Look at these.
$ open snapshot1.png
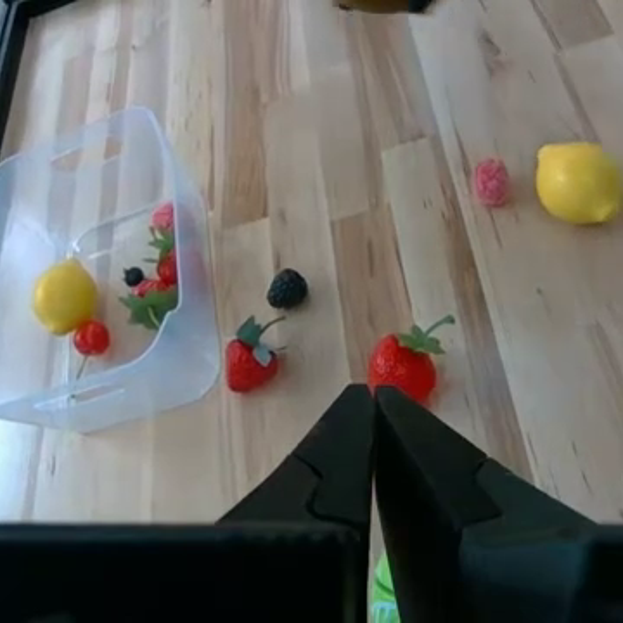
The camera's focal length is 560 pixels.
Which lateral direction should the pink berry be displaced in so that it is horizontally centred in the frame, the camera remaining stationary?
left

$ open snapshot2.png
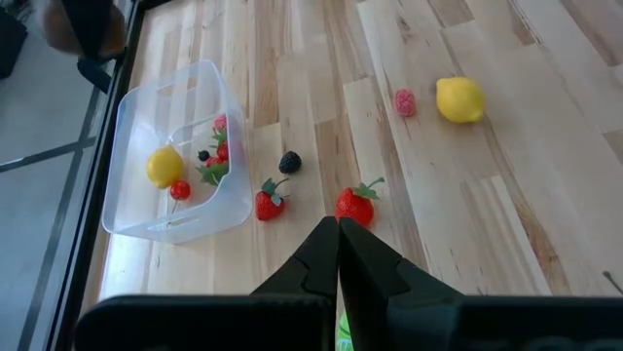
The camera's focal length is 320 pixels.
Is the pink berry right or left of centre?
right

